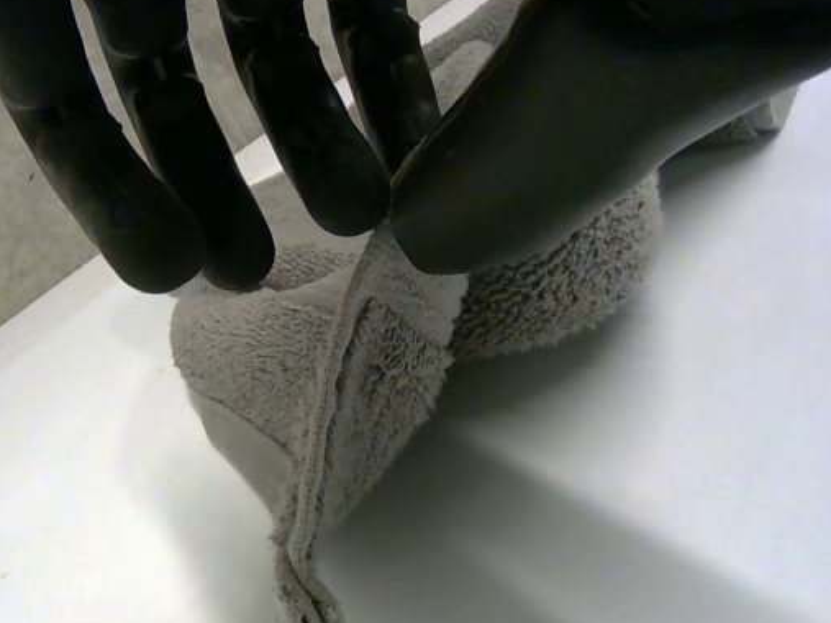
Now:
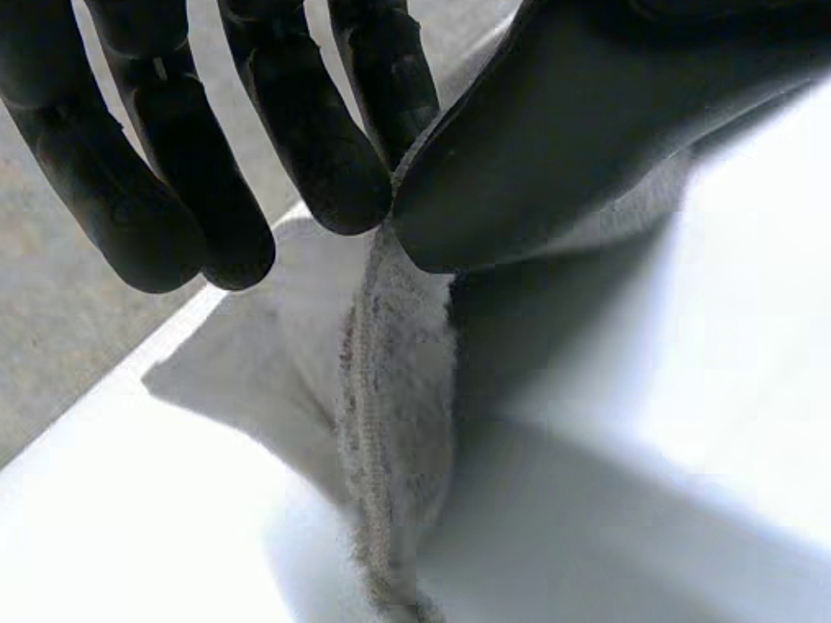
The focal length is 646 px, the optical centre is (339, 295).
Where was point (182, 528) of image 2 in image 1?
[36, 466]
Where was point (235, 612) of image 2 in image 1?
[67, 525]
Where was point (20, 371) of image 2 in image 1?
out of view
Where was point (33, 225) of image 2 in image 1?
out of view
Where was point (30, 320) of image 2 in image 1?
out of view
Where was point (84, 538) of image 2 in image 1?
out of view
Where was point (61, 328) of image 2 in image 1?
out of view
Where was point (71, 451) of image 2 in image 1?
out of view
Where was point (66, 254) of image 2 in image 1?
out of view
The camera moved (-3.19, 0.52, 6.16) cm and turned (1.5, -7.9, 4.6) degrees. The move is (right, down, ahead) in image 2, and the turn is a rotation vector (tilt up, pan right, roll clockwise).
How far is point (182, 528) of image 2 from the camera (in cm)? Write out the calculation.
Match in image 1: (36, 466)
Lens distortion: small
Without the rotation = (36, 466) rotated by (-1.5, 7.9, -4.6) degrees = (151, 494)
Shift in y = 494 − 528 = -34 px
Pixels from centre = 494 − 295 = 199 px
Depth = (focal length × move down − pixels from centre × move ahead) ÷ shift = (646 × 0.52 − 199 × 6.16) ÷ (-34) = (335.92 − 1225.84) ÷ (-34) = -889.92 ÷ (-34) = 26.2 cm
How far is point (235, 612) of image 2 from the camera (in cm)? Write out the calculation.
Match in image 1: (67, 525)
Lens distortion: small
Without the rotation = (67, 525) rotated by (-1.5, 7.9, -4.6) degrees = (183, 550)
Shift in y = 550 − 612 = -62 px
Pixels from centre = 550 − 295 = 255 px
Depth = (focal length × move down − pixels from centre × move ahead) ÷ shift = (646 × 0.52 − 255 × 6.16) ÷ (-62) = (335.92 − 1570.8) ÷ (-62) = -1234.88 ÷ (-62) = 19.9 cm
